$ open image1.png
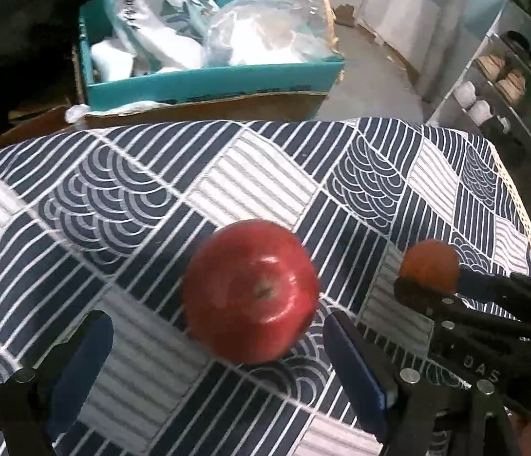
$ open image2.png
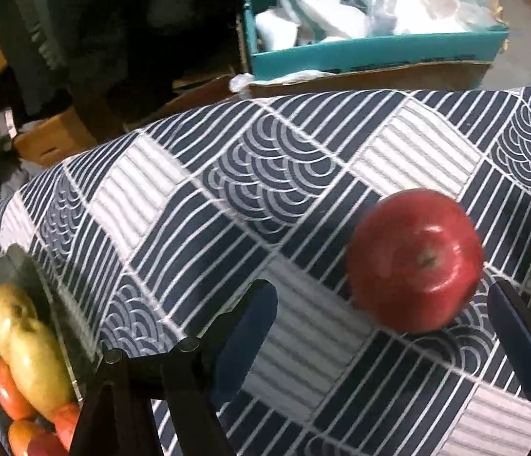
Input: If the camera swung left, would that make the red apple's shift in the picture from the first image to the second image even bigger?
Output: yes
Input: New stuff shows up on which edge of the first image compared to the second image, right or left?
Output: right
